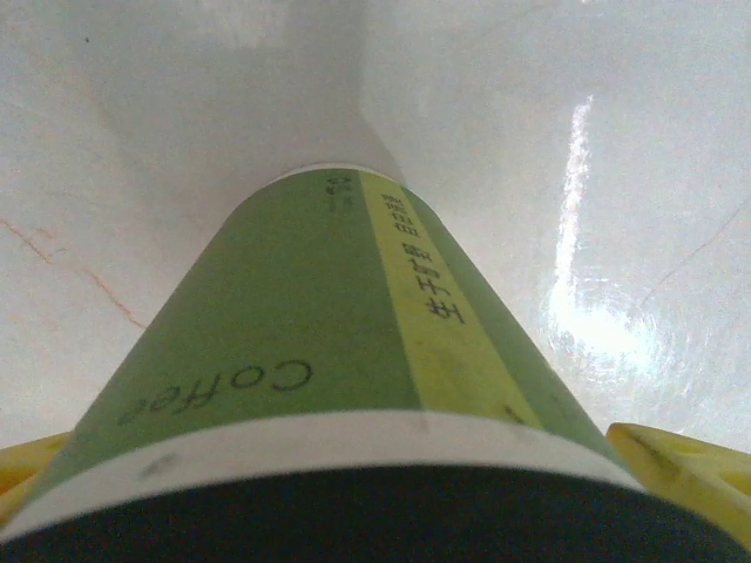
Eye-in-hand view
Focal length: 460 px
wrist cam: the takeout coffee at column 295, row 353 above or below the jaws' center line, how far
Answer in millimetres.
Up 42 mm.
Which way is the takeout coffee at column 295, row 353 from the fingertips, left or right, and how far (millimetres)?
Left 10 mm.
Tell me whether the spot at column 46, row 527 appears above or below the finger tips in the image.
Below.
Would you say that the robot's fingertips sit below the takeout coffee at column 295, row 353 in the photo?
Yes.
